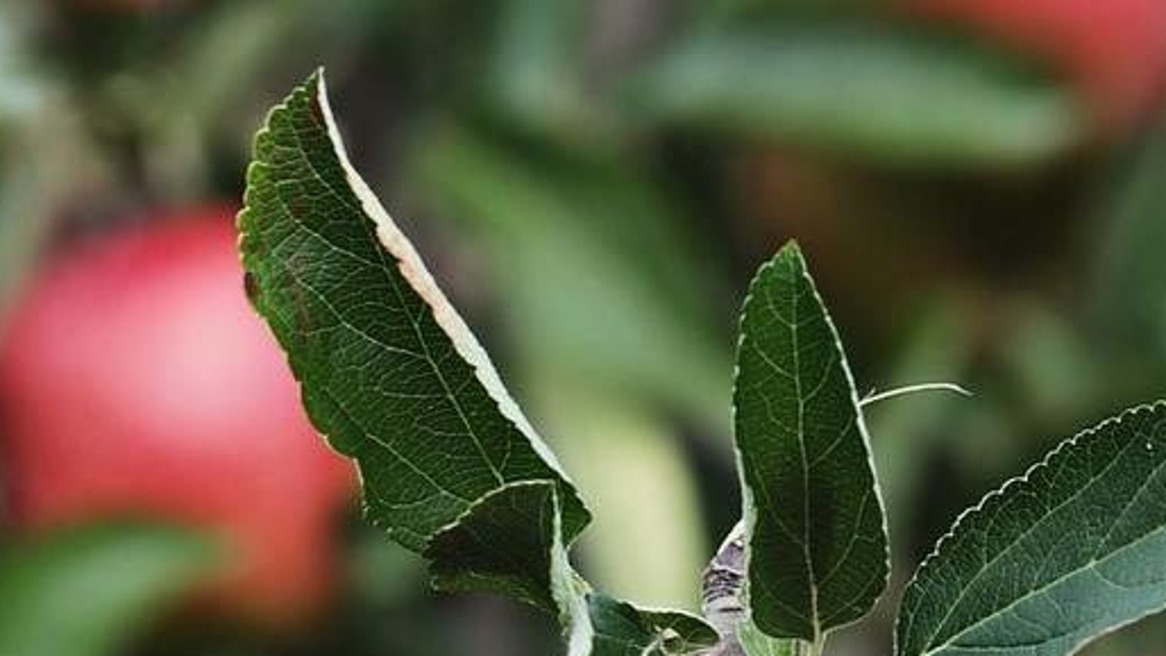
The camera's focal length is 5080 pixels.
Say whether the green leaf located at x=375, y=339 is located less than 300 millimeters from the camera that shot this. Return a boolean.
False
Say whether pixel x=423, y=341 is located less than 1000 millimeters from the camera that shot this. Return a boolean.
True
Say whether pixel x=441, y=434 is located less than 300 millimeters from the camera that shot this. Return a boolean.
False
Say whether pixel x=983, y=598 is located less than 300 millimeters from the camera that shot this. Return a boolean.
False
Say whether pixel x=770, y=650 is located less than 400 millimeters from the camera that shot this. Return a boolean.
False
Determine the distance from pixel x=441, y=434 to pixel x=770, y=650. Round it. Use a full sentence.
A straight line from pixel x=441, y=434 to pixel x=770, y=650 would be 2 inches long.
